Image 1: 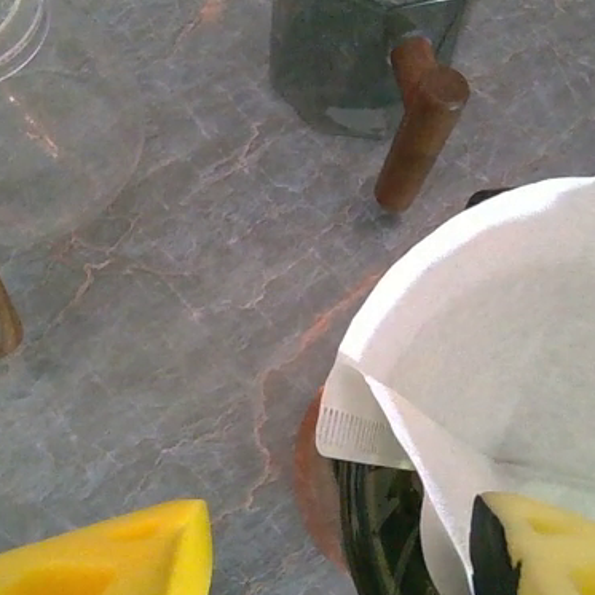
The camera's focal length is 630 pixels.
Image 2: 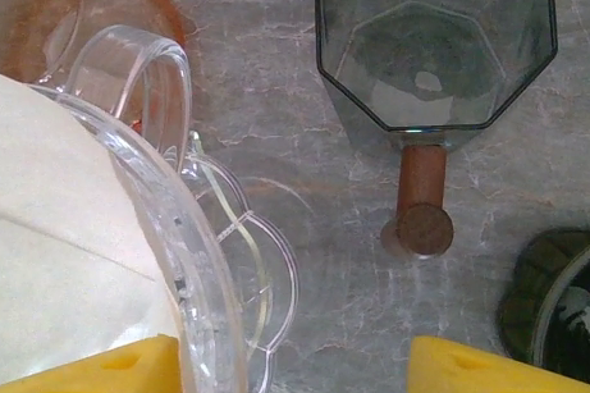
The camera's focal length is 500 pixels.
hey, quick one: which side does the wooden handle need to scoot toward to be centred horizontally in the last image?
Left
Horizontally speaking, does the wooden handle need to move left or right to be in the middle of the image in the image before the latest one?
Left
